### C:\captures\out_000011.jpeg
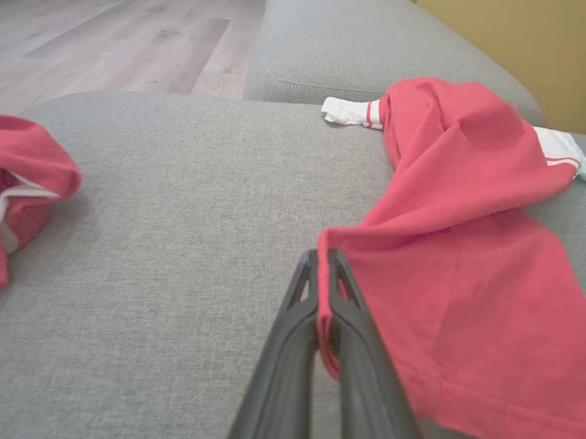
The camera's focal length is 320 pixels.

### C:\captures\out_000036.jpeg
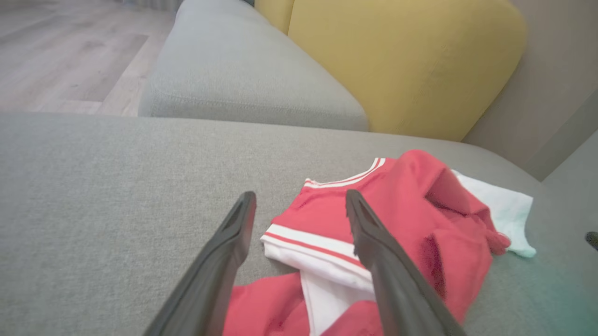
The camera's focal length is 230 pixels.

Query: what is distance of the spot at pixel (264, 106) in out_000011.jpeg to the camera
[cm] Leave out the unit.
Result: 36
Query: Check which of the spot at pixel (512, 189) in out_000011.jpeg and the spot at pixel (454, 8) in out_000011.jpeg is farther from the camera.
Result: spot at pixel (454, 8) in out_000011.jpeg
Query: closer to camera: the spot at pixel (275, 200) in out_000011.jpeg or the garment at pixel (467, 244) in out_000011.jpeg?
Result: garment at pixel (467, 244) in out_000011.jpeg
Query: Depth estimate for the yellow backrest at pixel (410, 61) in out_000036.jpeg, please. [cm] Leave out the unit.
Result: 55
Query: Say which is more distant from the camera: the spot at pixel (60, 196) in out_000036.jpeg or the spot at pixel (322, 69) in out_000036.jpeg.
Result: spot at pixel (322, 69) in out_000036.jpeg
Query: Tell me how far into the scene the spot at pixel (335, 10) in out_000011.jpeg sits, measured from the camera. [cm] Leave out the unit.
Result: 78
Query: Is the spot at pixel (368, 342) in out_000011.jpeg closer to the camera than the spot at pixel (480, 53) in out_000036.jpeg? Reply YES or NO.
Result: YES.
